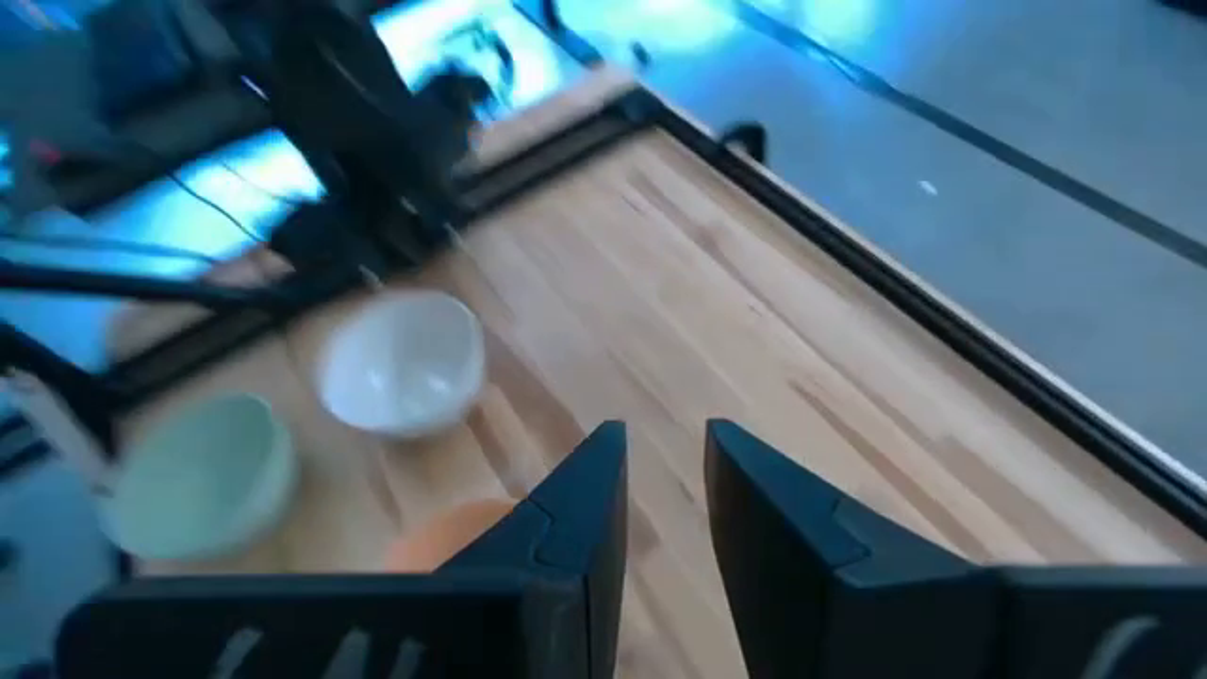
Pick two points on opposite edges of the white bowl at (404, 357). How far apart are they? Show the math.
Actual size ≈ 15.6 cm
Opposite edges: (319, 364), (483, 364)
Apparent size = 483 - 319 = 164 px
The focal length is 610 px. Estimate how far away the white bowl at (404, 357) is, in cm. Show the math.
Depth = focal length × actual size / apparent size = 610 × 15.6 / 164 = 58.0 cm
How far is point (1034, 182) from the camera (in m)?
1.79
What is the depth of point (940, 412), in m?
0.53
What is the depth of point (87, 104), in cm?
92.1
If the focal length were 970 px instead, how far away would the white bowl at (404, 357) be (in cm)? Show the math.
Depth = focal length × actual size / apparent size = 970 × 15.6 / 164 = 92.3 cm
